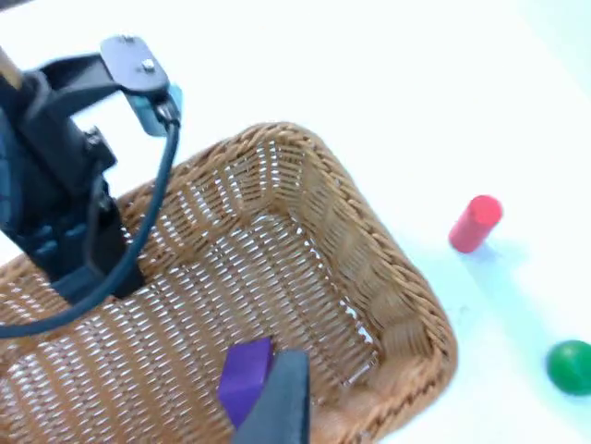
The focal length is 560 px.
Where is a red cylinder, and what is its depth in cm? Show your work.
Location: (476, 224)
Endpoints: (461, 213), (488, 233)
Apparent size = sqrt((488 - 461)^2 + (233 - 213)^2) = 34 px
True size ≈ 2.7 cm
Depth = focal length * true size / apparent size = 560 * 2.7 / 34 = 44.5 cm
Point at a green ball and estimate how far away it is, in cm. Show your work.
Location: (569, 363)
Endpoints: (567, 340), (567, 394)
Apparent size = 394 - 340 = 54 px
True size ≈ 4.4 cm
Depth = focal length * true size / apparent size = 560 * 4.4 / 54 = 45.6 cm
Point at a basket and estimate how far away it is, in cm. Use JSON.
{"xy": [406, 297], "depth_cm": 36.2}
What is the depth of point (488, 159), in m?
0.56
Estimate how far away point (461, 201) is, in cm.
53.9
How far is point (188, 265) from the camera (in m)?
0.51
